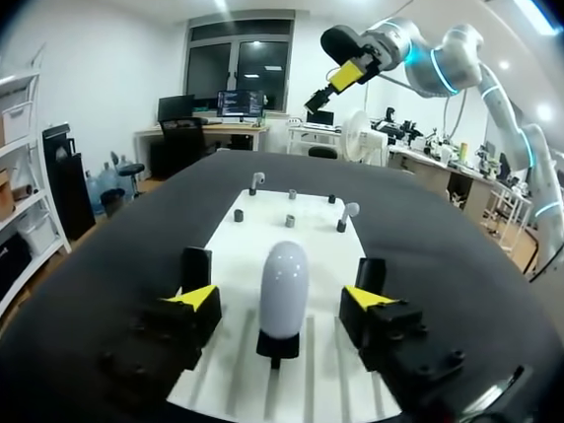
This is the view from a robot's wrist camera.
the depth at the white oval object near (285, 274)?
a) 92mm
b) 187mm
a
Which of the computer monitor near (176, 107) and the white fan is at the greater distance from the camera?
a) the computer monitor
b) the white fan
a
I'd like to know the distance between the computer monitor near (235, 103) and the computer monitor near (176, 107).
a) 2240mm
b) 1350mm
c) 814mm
c
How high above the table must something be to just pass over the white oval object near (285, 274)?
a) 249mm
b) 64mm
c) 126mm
b
